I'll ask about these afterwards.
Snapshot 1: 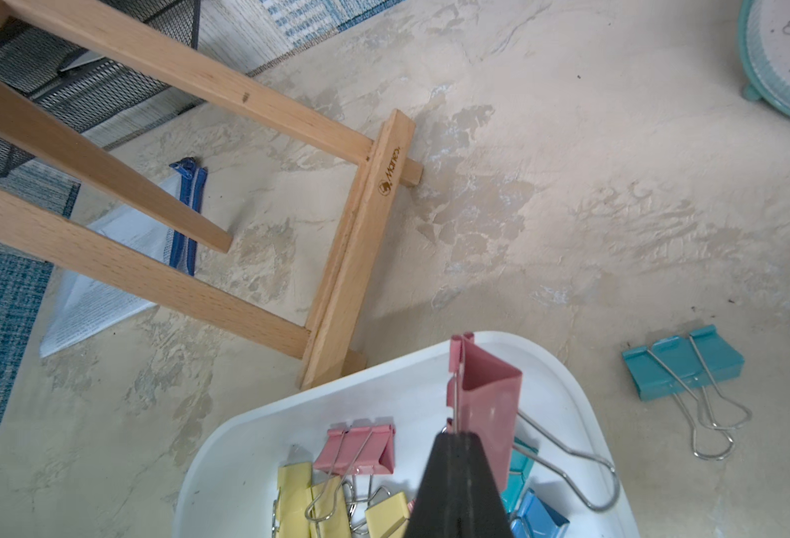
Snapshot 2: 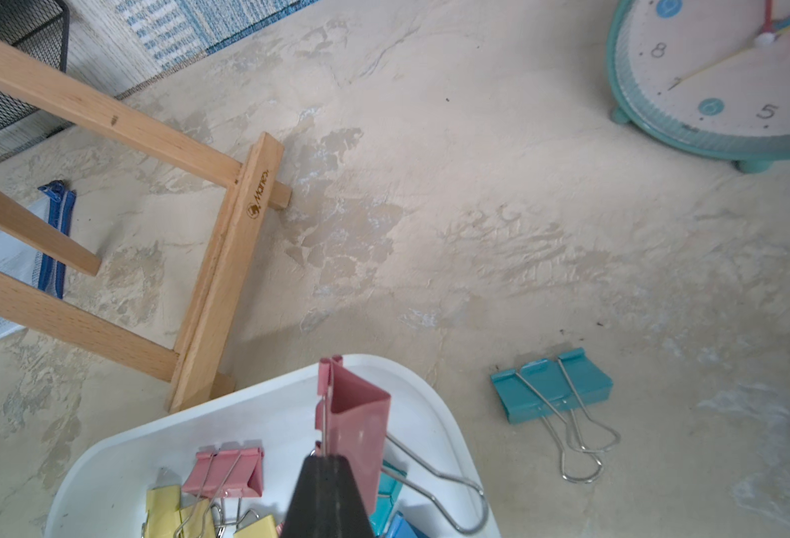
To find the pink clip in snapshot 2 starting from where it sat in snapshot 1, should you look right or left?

left

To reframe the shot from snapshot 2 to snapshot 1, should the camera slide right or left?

left

